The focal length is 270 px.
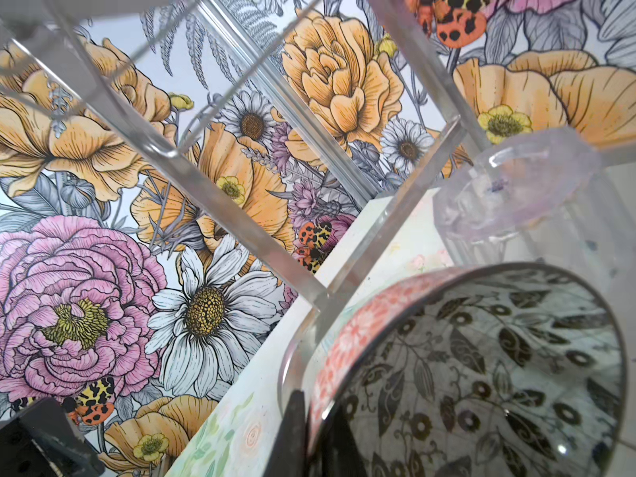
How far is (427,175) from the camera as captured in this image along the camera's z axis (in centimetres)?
18.4

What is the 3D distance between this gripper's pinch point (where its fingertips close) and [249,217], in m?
0.089

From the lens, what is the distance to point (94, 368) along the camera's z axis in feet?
1.661

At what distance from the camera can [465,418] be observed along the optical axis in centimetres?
12.5

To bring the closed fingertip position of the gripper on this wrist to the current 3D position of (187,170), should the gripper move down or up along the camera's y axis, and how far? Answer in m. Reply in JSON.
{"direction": "up", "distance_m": 0.085}

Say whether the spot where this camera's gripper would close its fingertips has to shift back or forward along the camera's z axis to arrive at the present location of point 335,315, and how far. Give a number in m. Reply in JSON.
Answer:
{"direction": "forward", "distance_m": 0.068}

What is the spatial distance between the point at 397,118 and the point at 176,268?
508 millimetres

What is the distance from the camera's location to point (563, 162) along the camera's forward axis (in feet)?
0.376

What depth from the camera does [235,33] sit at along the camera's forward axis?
1.867 ft

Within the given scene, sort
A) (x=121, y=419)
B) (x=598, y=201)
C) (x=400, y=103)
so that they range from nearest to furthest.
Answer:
(x=598, y=201) < (x=400, y=103) < (x=121, y=419)

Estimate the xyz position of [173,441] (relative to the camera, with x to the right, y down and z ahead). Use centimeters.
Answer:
(-31.7, 41.6, 55.9)

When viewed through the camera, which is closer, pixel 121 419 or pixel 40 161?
pixel 40 161

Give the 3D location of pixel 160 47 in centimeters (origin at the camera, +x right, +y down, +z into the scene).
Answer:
(-31.0, -35.1, 53.9)

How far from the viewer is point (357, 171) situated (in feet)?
2.196

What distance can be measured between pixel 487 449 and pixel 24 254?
69.8cm

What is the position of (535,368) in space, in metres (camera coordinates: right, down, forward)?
(0.093, 0.052, 0.113)

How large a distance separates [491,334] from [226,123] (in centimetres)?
60.6

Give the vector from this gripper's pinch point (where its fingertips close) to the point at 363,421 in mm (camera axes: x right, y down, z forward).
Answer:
(23, 22, 25)

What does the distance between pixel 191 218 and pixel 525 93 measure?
572 mm

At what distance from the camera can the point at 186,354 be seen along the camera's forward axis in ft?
1.856

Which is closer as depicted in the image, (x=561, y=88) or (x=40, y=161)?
(x=561, y=88)

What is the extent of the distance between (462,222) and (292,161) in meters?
0.547

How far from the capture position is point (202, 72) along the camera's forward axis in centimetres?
56.7

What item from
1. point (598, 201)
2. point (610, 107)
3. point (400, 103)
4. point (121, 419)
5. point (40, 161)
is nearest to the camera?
point (598, 201)

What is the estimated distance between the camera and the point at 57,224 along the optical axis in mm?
482

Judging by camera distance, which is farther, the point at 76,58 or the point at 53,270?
the point at 53,270

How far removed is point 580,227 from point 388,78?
382 millimetres
